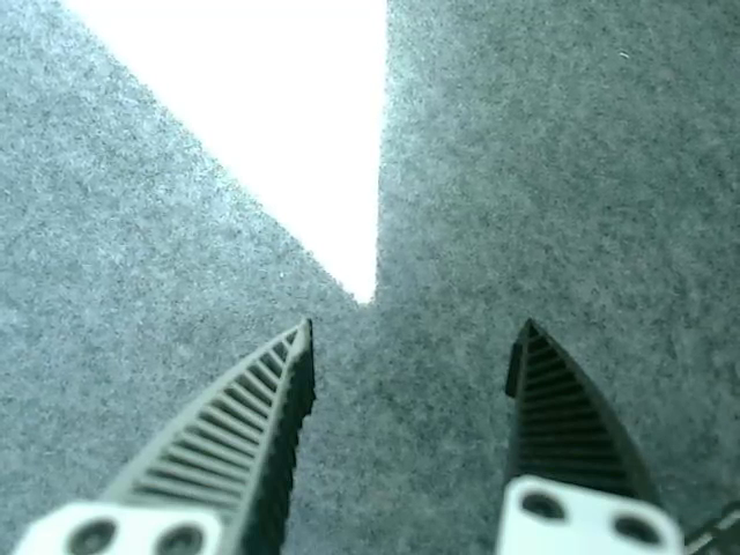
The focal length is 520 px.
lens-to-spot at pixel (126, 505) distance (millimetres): 78
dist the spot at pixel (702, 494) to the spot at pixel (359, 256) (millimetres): 193
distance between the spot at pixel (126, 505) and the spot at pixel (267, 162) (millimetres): 186
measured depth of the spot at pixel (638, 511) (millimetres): 73
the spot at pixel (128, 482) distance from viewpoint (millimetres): 82
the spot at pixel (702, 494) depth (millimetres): 241
